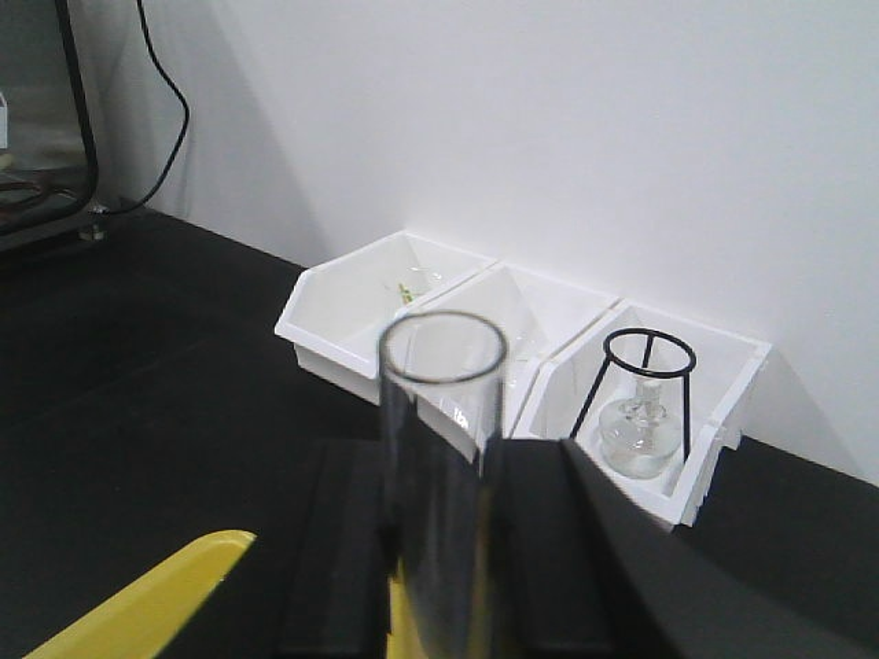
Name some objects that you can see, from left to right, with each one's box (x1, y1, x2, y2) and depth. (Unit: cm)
1. yellow plastic object: [25, 530, 255, 659], 48.9 cm
2. white plastic bin: [275, 232, 496, 404], 83.9 cm
3. white plastic bin: [422, 262, 618, 435], 82.4 cm
4. white plastic bin: [514, 302, 770, 526], 68.6 cm
5. clear glass flask: [599, 378, 683, 479], 65.2 cm

